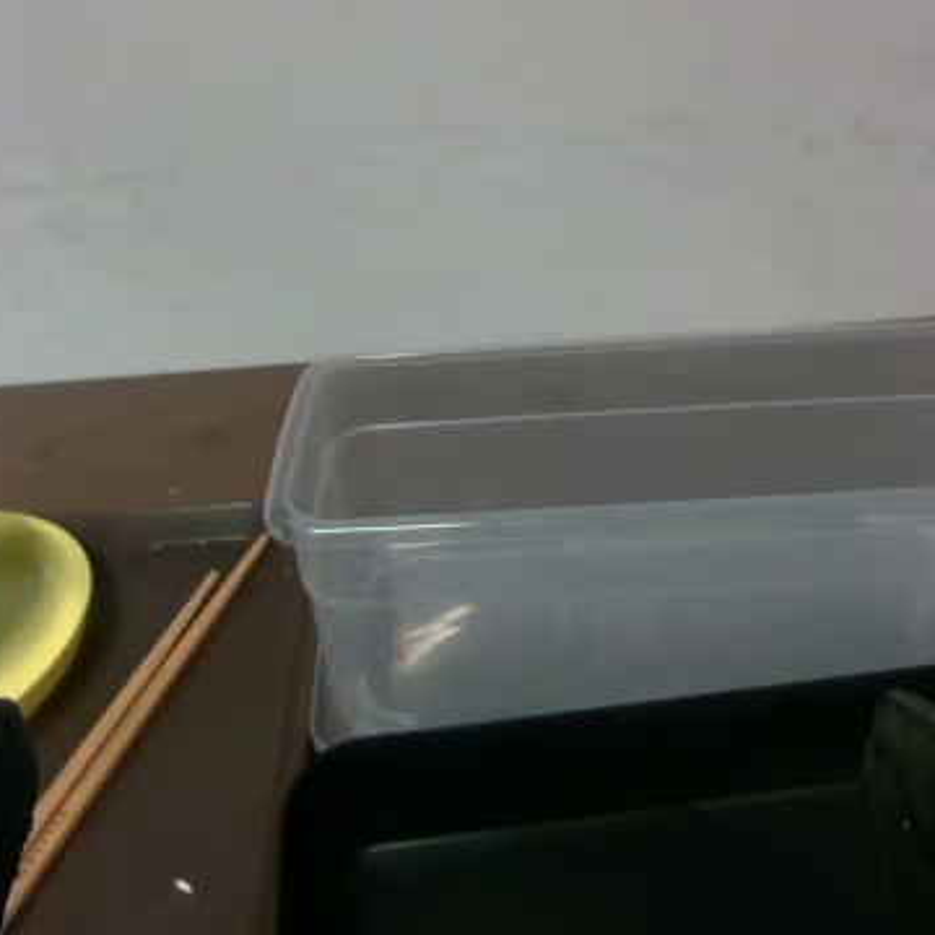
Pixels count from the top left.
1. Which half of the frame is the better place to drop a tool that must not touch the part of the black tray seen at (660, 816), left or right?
Left.
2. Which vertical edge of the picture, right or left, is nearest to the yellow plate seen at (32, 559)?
Left.
